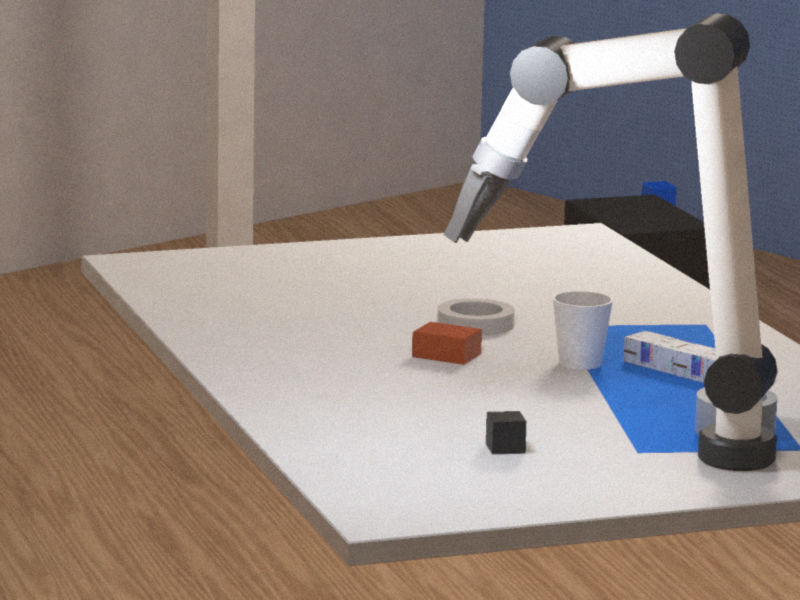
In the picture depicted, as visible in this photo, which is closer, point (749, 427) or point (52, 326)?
point (749, 427)

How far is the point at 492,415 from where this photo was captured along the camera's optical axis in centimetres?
376.8

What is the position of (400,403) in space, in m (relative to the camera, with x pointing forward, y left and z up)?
(3.951, -0.001, -0.134)

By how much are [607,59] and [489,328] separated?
69.6 centimetres

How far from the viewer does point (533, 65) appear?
145.54 inches

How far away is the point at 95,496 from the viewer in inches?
231.51

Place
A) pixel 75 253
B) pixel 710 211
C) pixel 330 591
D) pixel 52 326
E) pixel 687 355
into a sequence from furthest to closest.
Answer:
pixel 75 253
pixel 52 326
pixel 330 591
pixel 687 355
pixel 710 211

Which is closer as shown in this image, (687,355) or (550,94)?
(550,94)

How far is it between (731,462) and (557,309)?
478 mm

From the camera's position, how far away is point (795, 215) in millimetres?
7752

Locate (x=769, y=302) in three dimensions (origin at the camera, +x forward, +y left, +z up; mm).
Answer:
(7363, -895, -6)

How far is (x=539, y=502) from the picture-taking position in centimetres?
358.4

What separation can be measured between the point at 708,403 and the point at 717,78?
0.448 metres

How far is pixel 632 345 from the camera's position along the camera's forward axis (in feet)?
13.584

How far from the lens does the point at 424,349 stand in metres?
4.146

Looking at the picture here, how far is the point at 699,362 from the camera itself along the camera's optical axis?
406.5cm

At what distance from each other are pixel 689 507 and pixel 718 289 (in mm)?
281
